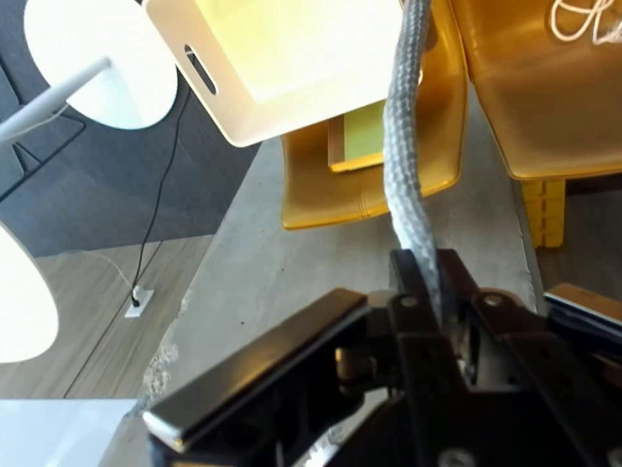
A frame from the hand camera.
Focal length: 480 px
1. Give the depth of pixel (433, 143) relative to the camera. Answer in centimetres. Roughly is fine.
approx. 83 centimetres
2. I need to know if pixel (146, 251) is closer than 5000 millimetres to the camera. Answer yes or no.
yes
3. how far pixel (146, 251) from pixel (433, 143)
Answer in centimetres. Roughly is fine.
approx. 194 centimetres
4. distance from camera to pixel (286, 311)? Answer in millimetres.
approx. 936 millimetres
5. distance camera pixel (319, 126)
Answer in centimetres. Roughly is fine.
approx. 102 centimetres
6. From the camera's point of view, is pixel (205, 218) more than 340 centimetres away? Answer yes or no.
no
